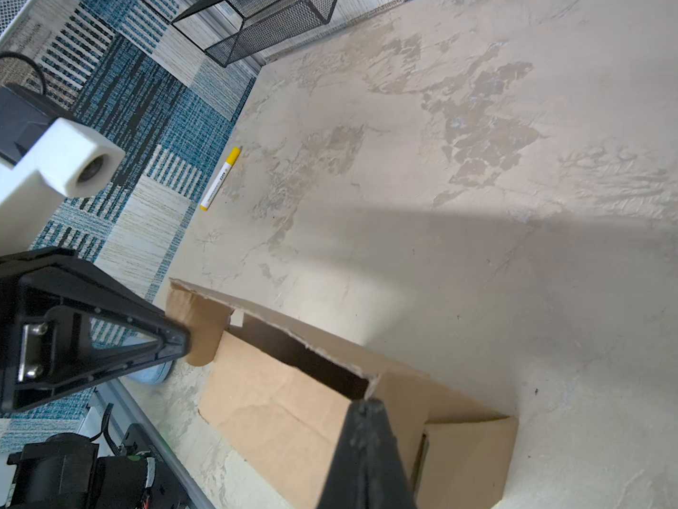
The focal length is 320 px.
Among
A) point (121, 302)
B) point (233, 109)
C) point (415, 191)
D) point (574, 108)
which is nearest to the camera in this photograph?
point (121, 302)

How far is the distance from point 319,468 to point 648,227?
0.875ft

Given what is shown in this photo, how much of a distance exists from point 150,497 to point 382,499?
0.53m

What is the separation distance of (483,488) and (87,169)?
0.922 feet

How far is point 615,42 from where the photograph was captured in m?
0.27

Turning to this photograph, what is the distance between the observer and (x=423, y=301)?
31.0 cm

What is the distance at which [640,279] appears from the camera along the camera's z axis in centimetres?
21.0

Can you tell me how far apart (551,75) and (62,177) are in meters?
0.40

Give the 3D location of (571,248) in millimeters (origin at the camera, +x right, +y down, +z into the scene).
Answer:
(187, -5, 244)

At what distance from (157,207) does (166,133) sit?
0.15 meters

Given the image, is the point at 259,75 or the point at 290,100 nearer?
the point at 290,100

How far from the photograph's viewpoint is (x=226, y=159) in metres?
0.69

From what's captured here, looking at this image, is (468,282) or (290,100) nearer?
(468,282)

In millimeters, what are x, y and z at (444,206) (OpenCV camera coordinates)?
(113, -47, 330)

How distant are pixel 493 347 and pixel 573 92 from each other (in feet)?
0.78

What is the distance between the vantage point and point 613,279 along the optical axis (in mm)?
220

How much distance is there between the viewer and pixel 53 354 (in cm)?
18.3

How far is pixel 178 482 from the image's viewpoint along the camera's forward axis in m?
0.43

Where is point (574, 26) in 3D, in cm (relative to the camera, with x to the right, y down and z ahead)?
(24.4, -21.9, 30.4)

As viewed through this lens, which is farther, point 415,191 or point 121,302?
point 415,191

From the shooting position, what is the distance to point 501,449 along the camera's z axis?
205 mm

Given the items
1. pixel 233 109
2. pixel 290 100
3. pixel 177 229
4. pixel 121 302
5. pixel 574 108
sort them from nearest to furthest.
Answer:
pixel 121 302
pixel 574 108
pixel 290 100
pixel 177 229
pixel 233 109

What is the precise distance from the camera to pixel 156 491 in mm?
448
